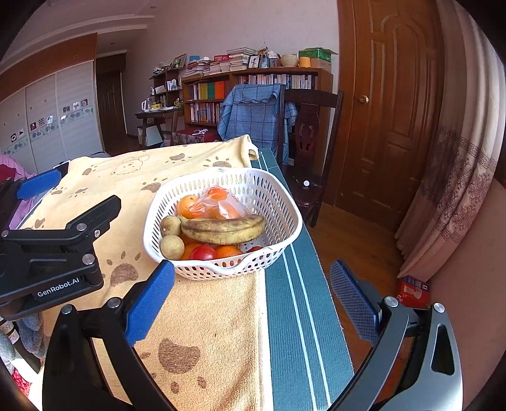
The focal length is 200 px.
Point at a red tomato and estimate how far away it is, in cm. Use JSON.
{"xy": [202, 253], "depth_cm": 18.2}
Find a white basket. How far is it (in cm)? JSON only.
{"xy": [257, 189], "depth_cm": 29.0}
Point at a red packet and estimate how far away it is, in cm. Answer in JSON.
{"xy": [406, 296], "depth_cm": 70.0}
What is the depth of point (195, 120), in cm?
202.4
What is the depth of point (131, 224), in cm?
28.4
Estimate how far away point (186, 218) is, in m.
0.222
